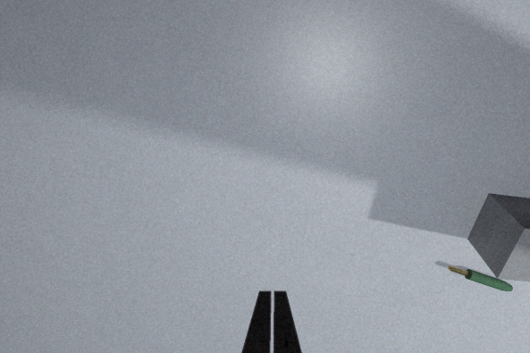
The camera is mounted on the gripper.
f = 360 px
Before approaching the surface at (298, 133), the arm must first move fifteen millimetres right and twenty-two millimetres up.
I need to move sideways to line up with the plug located at (483, 279), and the move is one hundred sixty-three millimetres right.
The lateral correction needed for the block located at (522, 239) is to the right.
Laterally, the surface at (334, 305) lies away from the gripper tips by forty-nine millimetres right.
Right now, the surface at (157, 288) is one hundred ninety-four millimetres from the gripper tips.
Only counting the approach direction, the plug located at (483, 279) is forward of the fingertip plane by one hundred twenty-two millimetres.
